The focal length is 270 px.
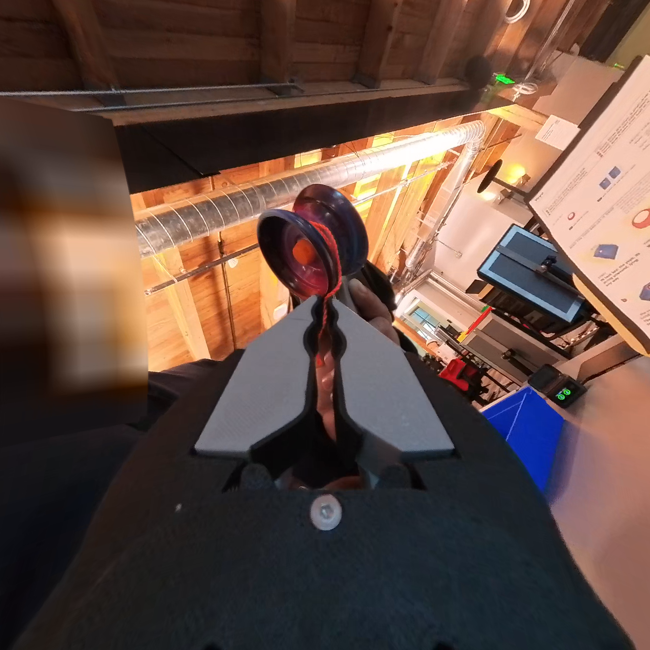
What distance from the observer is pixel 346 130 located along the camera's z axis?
194.0 cm

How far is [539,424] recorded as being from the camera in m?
0.639

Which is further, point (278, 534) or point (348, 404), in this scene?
point (348, 404)

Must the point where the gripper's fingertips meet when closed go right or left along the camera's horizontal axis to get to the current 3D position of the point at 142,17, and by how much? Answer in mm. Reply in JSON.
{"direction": "left", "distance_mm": 1036}

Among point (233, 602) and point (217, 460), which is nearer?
point (233, 602)

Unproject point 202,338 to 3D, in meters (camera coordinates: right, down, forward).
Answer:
(-1.463, 0.164, 3.269)

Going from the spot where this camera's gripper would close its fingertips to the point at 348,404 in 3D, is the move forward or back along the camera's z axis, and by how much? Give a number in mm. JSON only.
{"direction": "back", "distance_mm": 77}

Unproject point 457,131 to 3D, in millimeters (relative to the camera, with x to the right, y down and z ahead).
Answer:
(1820, -2659, 3755)

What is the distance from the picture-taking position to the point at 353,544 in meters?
0.046

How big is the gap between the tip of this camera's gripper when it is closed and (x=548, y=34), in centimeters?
794.7

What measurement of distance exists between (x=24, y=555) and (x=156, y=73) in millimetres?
2501

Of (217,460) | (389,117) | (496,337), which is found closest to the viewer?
(217,460)

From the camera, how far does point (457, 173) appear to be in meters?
4.931

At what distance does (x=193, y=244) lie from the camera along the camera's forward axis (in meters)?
2.767

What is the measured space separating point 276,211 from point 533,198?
0.840 m

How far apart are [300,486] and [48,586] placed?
0.651 ft

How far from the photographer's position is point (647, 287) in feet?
1.604

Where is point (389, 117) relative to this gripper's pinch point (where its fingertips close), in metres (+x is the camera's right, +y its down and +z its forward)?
(0.549, -1.742, 2.156)

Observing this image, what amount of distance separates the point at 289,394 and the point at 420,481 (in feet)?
0.128

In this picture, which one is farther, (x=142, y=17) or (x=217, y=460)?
(x=142, y=17)

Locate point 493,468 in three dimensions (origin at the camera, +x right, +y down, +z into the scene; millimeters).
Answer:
(38, 32, 61)

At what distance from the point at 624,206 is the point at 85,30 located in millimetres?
2222

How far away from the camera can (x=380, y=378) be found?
84 mm

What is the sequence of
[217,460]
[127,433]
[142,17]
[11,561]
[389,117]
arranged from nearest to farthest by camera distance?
[217,460] → [11,561] → [127,433] → [142,17] → [389,117]

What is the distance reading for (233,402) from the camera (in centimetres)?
7.6

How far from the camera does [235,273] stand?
3490mm

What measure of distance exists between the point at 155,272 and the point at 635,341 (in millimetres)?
3012
